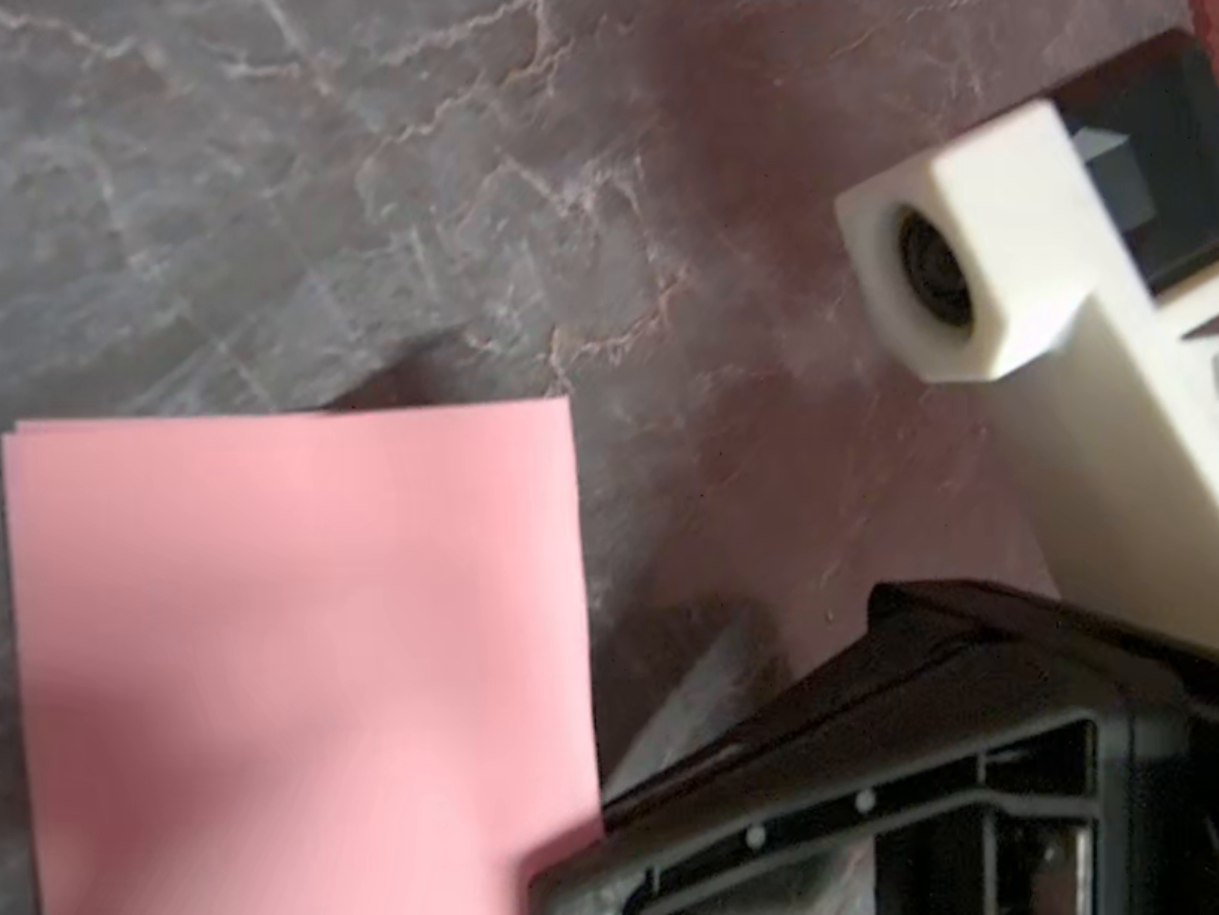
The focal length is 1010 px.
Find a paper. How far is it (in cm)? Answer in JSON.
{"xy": [300, 595], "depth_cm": 12.8}
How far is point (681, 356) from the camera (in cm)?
19.2
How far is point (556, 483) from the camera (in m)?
0.146
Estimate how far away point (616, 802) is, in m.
0.152
